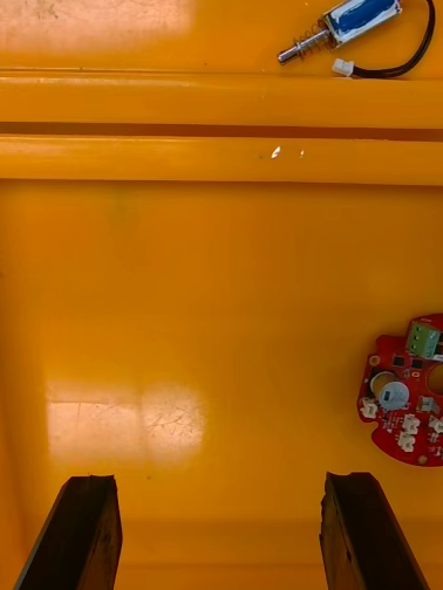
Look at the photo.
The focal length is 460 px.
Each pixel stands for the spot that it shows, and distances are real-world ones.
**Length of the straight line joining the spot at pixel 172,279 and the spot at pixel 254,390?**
about 8.1 cm

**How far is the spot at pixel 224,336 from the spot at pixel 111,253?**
about 7.5 cm

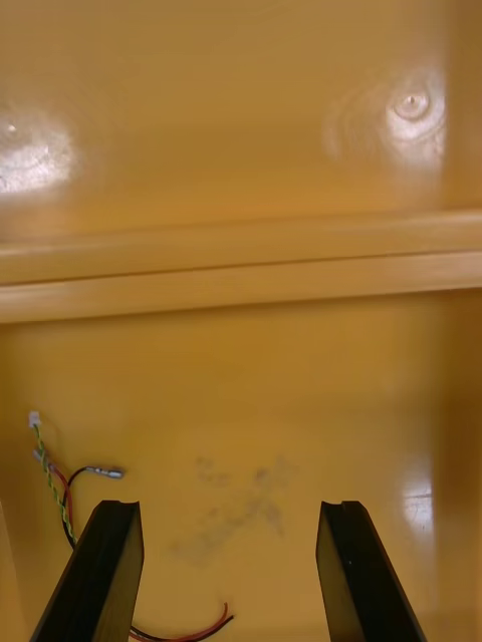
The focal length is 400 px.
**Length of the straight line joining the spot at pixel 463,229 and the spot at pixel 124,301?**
about 13.6 cm

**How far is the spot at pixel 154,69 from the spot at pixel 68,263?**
about 11.6 cm

